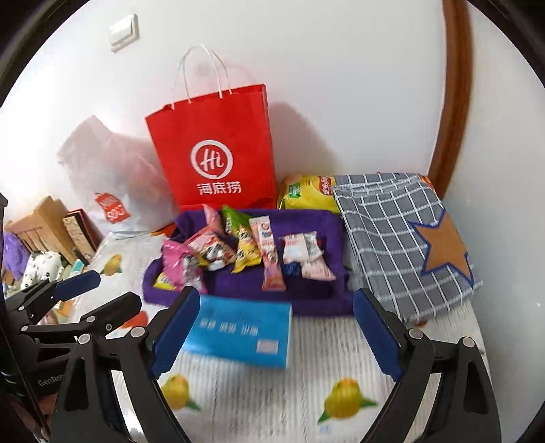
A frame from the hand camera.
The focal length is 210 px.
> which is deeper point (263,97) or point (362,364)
point (263,97)
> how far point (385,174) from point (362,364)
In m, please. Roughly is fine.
approx. 0.41 metres
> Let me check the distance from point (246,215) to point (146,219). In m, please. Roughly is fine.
approx. 0.25 metres
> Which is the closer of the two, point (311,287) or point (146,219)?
point (311,287)
